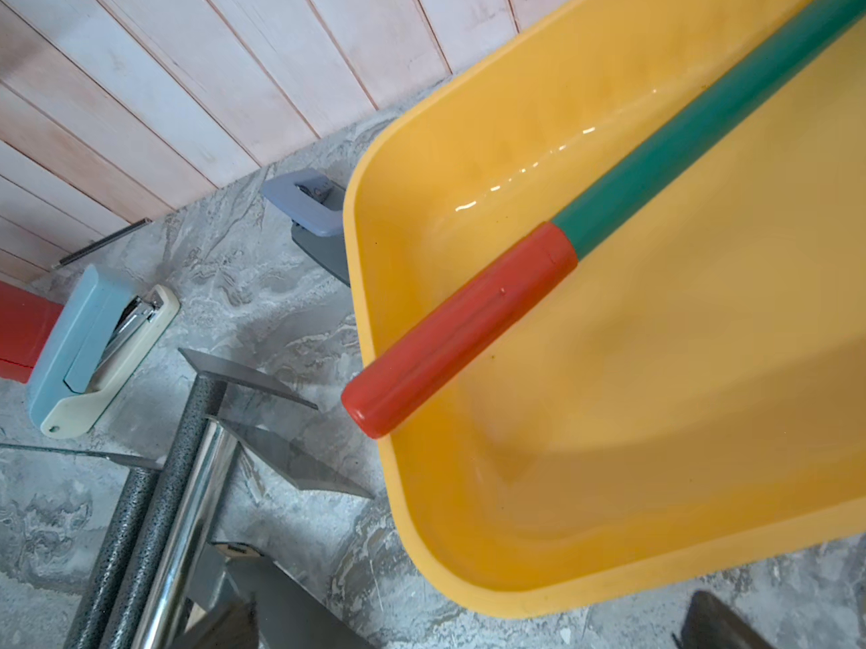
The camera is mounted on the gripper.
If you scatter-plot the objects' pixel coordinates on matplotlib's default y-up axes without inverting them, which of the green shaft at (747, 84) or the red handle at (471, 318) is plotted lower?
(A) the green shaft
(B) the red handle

(A)

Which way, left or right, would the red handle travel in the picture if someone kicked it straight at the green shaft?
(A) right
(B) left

(A)

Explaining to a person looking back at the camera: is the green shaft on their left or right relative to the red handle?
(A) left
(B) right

(A)

